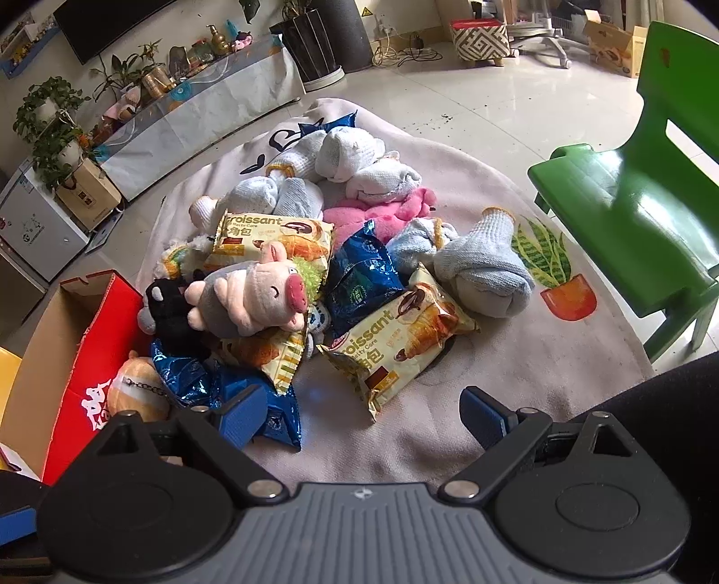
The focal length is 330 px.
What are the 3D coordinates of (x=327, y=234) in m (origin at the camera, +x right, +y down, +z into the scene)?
(-0.034, -0.077, 0.325)

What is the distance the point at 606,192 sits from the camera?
0.323 metres

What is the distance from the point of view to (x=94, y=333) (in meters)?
0.300

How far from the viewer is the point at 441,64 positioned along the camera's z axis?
132.8 centimetres

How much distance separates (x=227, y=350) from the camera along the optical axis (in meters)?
0.307

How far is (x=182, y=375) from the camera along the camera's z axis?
0.271 meters

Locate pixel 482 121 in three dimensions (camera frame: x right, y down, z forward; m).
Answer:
(0.396, -0.630, 0.924)

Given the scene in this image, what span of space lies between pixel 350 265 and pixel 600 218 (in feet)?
0.969

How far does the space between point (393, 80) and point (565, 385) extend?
5.293 ft

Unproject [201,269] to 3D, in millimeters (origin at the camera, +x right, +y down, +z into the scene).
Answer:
(-175, -47, 333)

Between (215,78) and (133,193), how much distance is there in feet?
2.596

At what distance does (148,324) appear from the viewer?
309mm

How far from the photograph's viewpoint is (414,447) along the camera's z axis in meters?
0.246

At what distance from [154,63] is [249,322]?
197.9 cm

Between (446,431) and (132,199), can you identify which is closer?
(446,431)

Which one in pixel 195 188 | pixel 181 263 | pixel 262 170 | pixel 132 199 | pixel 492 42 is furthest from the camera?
pixel 132 199

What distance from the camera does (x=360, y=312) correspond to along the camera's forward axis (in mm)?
293

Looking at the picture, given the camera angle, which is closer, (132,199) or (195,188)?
(195,188)

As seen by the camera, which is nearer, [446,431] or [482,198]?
[446,431]

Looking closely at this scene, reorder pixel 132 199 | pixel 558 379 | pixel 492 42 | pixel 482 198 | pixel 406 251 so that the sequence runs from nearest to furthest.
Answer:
pixel 558 379 < pixel 406 251 < pixel 482 198 < pixel 492 42 < pixel 132 199

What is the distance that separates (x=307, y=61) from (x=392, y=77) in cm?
44.8

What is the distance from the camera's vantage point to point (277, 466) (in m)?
0.269

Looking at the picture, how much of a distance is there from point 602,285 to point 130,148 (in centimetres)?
198.9
